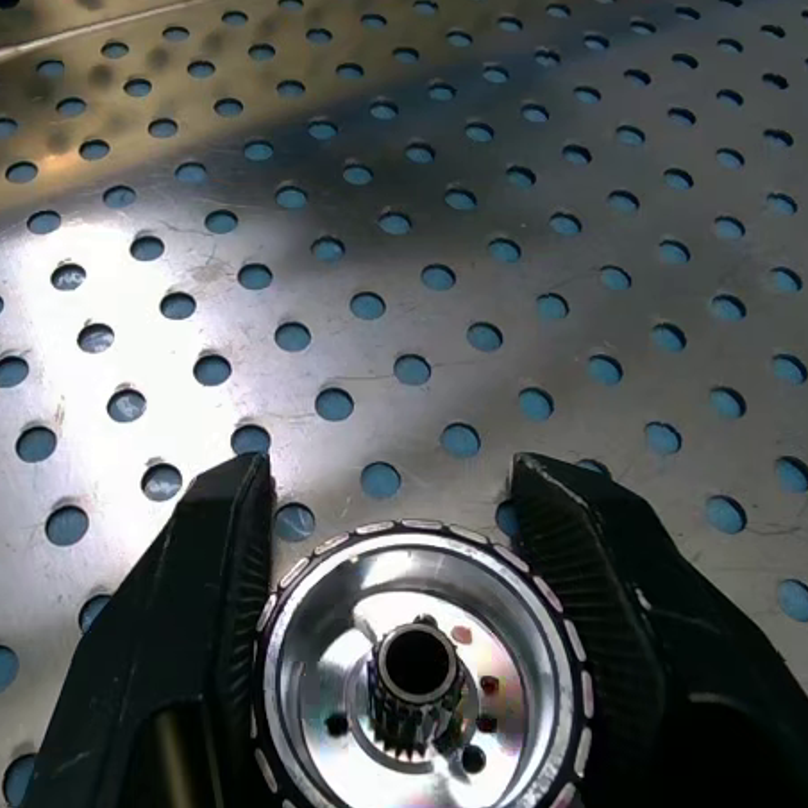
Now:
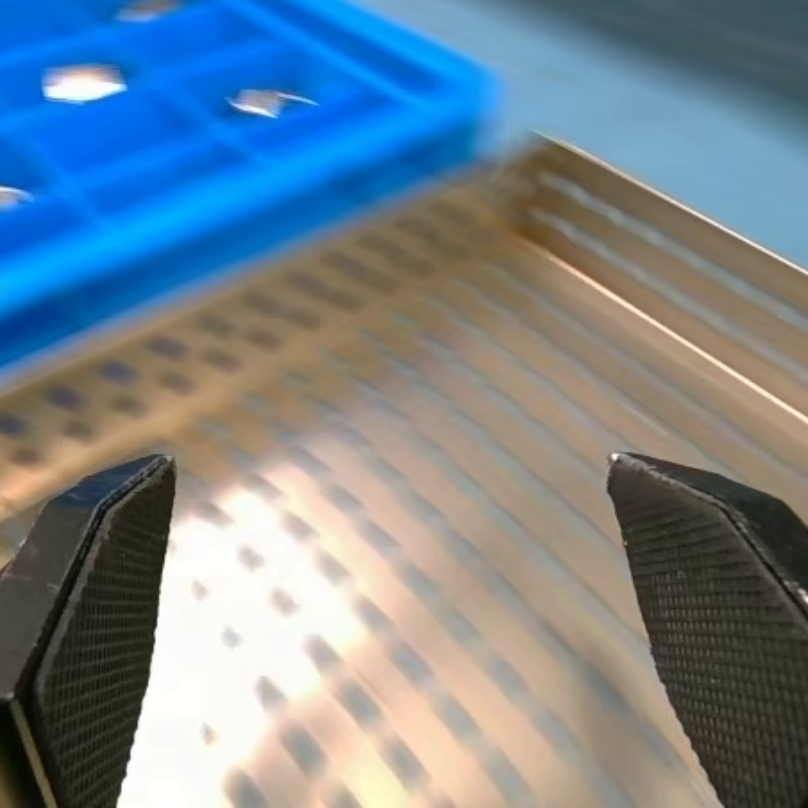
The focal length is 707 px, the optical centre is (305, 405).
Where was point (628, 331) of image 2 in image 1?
out of view
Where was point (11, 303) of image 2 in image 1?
out of view
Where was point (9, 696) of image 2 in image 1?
on the gripper
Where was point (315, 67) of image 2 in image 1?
out of view
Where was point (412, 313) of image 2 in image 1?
out of view
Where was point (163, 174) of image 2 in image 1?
out of view
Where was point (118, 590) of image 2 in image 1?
on the gripper
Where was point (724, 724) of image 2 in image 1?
on the gripper
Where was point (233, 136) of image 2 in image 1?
out of view
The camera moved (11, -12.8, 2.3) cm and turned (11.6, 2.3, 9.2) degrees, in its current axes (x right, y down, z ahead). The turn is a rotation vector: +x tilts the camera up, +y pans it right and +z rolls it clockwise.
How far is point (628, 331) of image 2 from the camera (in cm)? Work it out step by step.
Same point in image 1: out of view, so can't triangulate
Depth by eye ≈ 23.1 cm
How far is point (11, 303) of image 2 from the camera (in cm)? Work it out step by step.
Same point in image 1: out of view, so can't triangulate
Depth by eye ≈ 16.1 cm
